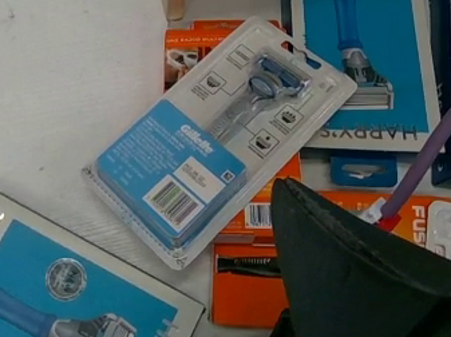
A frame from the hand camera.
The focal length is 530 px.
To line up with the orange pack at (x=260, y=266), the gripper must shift right.
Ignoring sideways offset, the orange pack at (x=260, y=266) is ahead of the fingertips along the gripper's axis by 7.9 cm.
